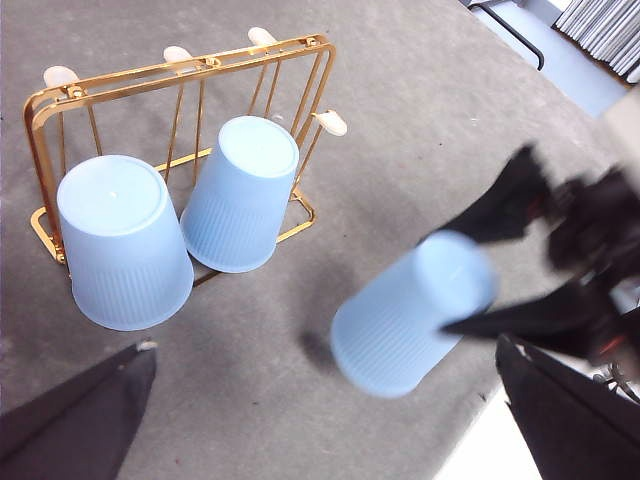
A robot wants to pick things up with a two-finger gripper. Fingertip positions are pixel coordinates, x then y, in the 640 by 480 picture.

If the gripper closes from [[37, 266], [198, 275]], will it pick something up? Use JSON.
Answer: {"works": false, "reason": "slips"}

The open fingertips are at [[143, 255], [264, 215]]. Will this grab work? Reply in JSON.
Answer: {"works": false, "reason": "finger_hits_object"}

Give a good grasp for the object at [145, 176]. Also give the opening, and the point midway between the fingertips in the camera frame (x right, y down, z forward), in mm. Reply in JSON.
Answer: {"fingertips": [[39, 235], [194, 234]], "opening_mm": 84, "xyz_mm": [-124, -4, 276]}

